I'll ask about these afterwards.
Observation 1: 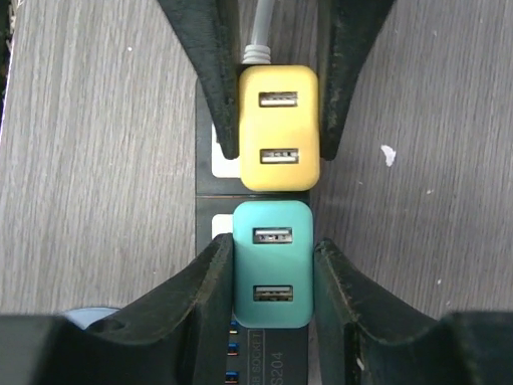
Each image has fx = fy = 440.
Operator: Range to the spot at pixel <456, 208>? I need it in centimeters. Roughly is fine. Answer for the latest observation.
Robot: Seen from the camera, the spot at pixel <456, 208> lies at a depth of 21 cm.
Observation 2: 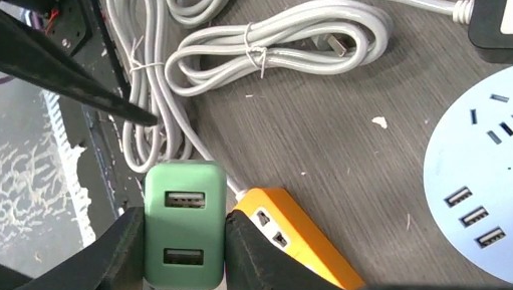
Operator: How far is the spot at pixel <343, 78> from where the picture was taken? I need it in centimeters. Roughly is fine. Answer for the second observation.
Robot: The z-distance from the camera to the spot at pixel <343, 78> is 31 cm.
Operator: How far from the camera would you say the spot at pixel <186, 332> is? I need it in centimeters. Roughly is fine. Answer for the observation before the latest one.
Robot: Seen from the camera, the spot at pixel <186, 332> lies at a depth of 7 cm.
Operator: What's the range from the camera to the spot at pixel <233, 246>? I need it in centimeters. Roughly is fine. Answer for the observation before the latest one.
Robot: The scene depth at the spot at pixel <233, 246> is 14 cm.
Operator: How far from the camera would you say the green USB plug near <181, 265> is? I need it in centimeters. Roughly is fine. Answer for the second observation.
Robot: The scene depth at the green USB plug near <181, 265> is 13 cm.
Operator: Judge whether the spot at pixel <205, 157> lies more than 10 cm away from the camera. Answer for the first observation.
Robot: yes
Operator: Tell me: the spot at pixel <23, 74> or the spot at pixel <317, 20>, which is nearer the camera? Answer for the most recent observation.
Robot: Comparing the spot at pixel <23, 74> with the spot at pixel <317, 20>, the nearer to the camera is the spot at pixel <23, 74>.
